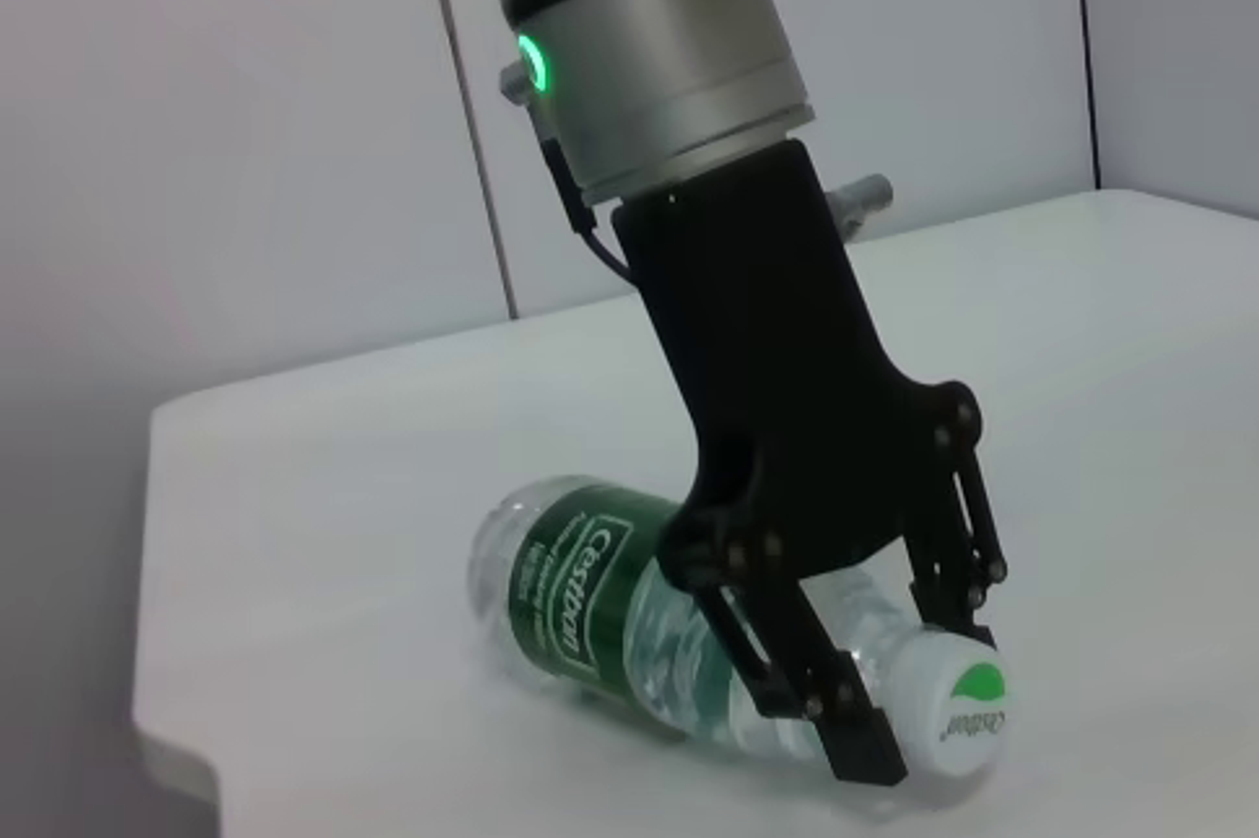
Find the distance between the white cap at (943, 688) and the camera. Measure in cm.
36.1 cm
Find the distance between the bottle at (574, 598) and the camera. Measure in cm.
42.3 cm
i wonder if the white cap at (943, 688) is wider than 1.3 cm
Yes
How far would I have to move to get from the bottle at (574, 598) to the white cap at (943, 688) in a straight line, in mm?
114 mm
